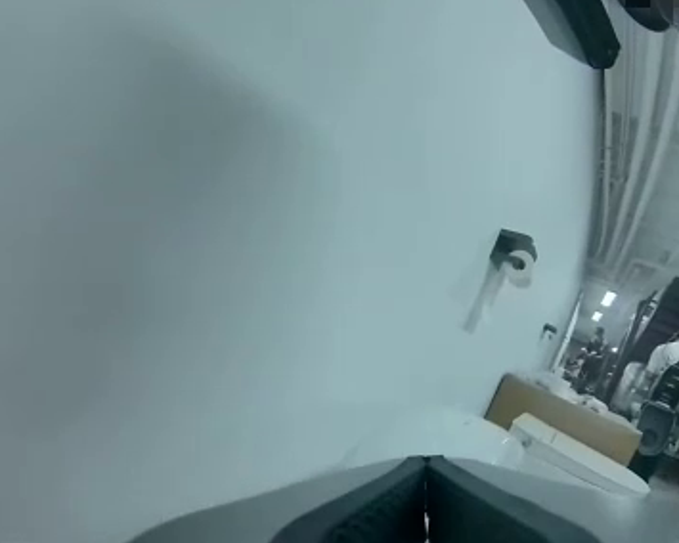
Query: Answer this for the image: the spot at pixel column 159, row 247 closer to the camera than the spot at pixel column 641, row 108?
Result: Yep.
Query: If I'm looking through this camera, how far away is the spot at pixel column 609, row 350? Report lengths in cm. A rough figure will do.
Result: 338
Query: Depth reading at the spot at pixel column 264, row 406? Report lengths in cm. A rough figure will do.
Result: 39
